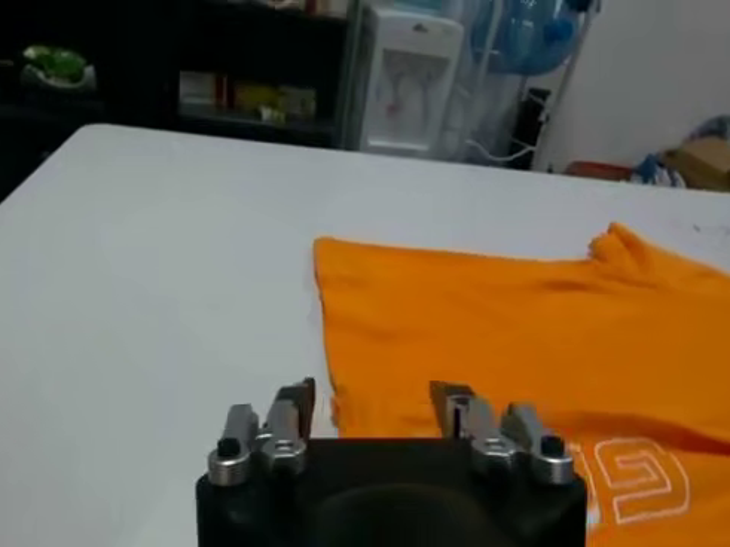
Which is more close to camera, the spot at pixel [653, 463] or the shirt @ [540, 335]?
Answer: The spot at pixel [653, 463].
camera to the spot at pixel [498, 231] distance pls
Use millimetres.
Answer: 590mm.
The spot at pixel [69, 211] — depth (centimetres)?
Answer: 47cm.
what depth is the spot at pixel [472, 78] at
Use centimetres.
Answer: 207cm.
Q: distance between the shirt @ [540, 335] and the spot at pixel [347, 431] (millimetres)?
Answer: 206mm.
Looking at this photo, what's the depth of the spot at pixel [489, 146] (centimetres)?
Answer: 225cm.
